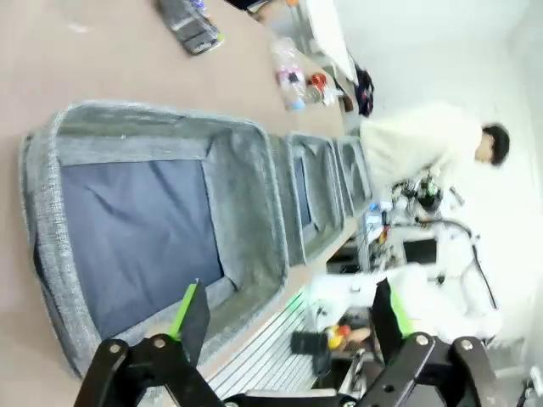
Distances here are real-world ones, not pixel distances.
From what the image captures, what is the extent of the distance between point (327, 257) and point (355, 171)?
1.157 ft

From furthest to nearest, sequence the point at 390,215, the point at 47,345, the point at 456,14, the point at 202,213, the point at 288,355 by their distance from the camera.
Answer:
the point at 456,14
the point at 390,215
the point at 288,355
the point at 202,213
the point at 47,345

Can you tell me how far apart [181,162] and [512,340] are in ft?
15.345

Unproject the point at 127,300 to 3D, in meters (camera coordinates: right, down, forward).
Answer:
(-0.144, 0.091, 0.269)

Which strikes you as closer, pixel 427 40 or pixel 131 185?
pixel 131 185

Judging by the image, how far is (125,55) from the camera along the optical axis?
295 millimetres

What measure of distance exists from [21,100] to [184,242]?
240mm

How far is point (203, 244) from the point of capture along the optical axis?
382mm

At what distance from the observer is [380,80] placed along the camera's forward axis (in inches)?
128.82

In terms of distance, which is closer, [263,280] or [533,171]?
[263,280]

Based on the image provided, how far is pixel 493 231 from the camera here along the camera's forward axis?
9.792 feet

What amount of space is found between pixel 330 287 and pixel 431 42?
330.2 cm

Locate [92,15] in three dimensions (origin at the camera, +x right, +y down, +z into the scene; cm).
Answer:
(-20.1, -21.4, 25.1)

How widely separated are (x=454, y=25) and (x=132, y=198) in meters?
3.684

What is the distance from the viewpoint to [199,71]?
415 mm

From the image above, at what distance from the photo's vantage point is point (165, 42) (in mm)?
353

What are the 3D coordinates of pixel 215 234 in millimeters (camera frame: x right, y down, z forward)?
(-79, 35, 405)

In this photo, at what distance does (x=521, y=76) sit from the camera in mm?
2437

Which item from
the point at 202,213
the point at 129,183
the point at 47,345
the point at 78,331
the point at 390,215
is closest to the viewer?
the point at 78,331

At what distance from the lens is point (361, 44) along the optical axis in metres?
3.200

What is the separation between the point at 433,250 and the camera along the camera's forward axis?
2597 mm

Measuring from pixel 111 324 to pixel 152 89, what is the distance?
0.267 metres

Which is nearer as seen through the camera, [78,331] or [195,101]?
[78,331]
